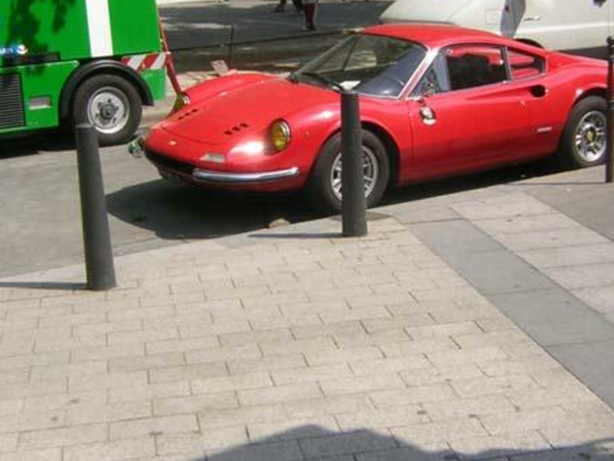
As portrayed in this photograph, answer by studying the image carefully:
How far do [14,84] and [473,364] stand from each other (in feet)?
24.9

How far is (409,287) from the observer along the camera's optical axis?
22.5ft

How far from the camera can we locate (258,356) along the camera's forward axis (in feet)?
19.3

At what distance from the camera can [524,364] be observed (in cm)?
556

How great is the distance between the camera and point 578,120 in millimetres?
9719

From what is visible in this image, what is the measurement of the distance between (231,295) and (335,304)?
27.2 inches

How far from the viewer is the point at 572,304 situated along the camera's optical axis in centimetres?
639

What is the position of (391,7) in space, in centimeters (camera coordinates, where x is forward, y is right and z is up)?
(1387, 102, 271)

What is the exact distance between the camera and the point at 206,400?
5.36 metres

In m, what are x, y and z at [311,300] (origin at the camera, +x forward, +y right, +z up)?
(6.74, 0.03, -0.41)

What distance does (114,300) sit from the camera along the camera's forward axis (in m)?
7.05

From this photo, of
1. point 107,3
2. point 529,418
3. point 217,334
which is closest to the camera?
point 529,418

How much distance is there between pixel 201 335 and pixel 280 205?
129 inches

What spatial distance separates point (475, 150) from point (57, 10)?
16.7ft

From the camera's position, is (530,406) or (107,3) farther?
(107,3)

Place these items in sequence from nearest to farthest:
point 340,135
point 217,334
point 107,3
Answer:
1. point 217,334
2. point 340,135
3. point 107,3

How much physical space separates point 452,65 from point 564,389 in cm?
452

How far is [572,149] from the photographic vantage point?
9740 mm

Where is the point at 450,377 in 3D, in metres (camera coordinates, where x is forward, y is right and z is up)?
(5.45, 0.69, -0.70)

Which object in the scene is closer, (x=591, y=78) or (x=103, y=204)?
(x=103, y=204)

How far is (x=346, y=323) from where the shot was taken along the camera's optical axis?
6.30 meters

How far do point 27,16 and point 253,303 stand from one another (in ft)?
20.6

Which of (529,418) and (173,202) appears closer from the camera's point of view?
(529,418)
